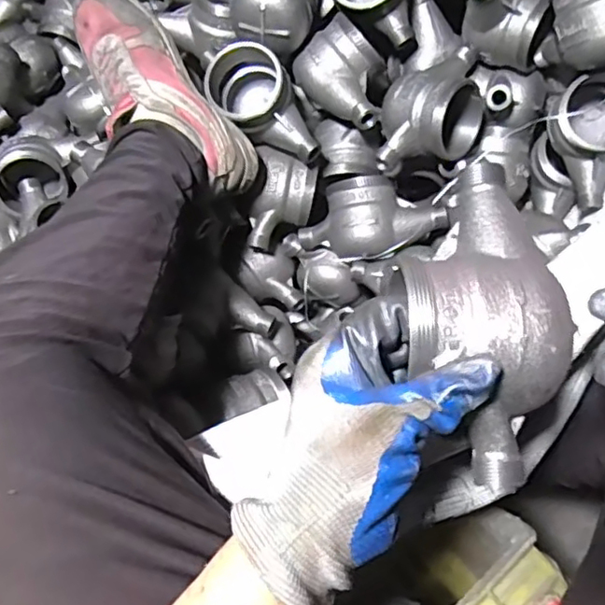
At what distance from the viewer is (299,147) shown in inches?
24.41

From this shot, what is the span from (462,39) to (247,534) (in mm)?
574

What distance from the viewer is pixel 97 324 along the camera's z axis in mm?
356

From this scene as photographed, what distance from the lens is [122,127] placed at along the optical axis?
528mm

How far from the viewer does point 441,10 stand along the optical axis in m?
0.651

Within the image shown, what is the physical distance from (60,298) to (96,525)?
0.131 m

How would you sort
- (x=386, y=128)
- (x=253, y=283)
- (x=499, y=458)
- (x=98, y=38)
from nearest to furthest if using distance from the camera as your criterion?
(x=499, y=458) < (x=98, y=38) < (x=386, y=128) < (x=253, y=283)

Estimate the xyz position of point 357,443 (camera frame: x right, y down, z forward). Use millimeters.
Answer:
(22, 57, 251)

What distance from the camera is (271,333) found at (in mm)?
667

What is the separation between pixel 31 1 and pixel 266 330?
577mm

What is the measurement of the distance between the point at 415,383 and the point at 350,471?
47 millimetres

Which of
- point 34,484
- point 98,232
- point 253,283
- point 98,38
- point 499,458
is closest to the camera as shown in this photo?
point 34,484

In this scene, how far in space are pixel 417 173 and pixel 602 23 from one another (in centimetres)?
21.9

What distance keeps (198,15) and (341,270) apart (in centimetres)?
32.1

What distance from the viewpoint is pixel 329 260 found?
70.1 cm

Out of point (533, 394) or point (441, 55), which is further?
point (441, 55)

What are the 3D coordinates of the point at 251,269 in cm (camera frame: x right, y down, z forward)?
(-5.7, -3.7, 69.6)

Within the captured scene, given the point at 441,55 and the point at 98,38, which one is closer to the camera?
the point at 98,38

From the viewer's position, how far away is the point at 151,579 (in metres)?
0.284

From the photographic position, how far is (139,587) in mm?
279

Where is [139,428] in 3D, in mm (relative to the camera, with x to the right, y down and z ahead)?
(-89, 68, 336)

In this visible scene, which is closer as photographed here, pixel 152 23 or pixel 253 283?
pixel 152 23

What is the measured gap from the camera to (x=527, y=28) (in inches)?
23.53
